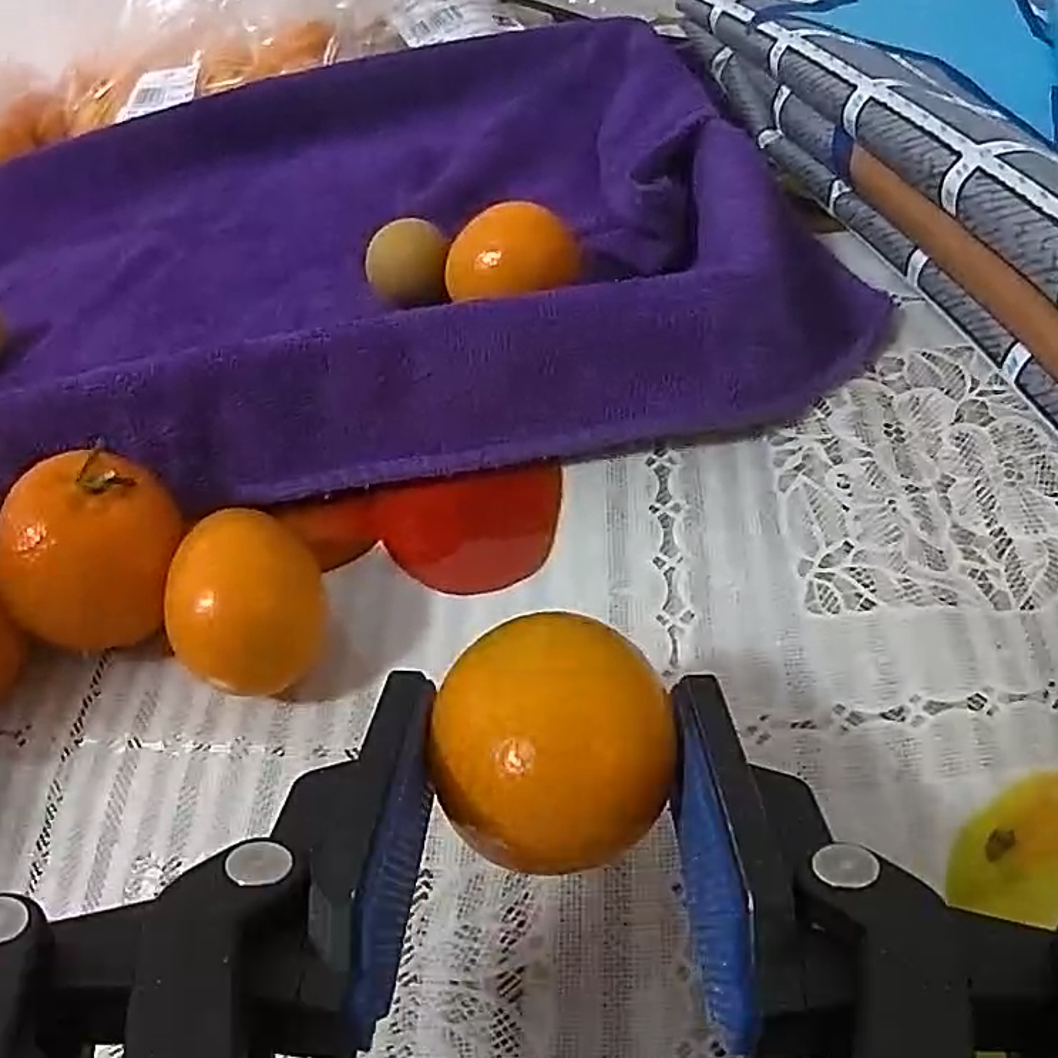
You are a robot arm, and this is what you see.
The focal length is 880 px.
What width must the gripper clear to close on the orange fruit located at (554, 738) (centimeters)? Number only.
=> 3.1
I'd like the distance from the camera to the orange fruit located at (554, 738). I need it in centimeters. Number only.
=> 10.1
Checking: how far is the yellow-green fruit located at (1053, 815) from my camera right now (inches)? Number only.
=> 4.7
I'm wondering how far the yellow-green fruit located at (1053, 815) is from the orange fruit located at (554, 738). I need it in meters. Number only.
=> 0.087
